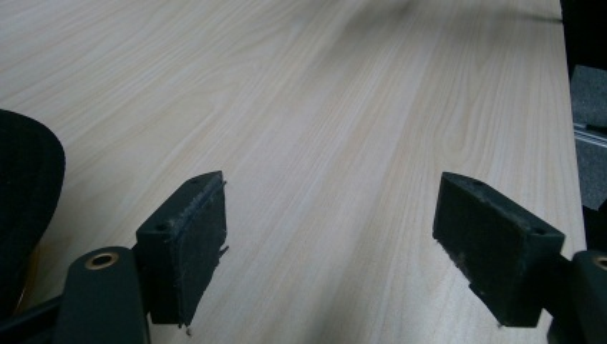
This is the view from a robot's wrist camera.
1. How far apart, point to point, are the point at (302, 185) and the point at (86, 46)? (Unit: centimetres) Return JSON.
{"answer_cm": 23.4}
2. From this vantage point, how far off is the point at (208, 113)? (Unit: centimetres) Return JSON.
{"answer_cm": 21.1}
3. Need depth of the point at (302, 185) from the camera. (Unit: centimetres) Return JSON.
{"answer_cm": 17.5}
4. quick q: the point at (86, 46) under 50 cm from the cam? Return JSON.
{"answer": true}
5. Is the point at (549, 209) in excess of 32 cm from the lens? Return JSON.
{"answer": false}
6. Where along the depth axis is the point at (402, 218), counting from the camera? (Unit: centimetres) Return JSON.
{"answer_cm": 16.2}
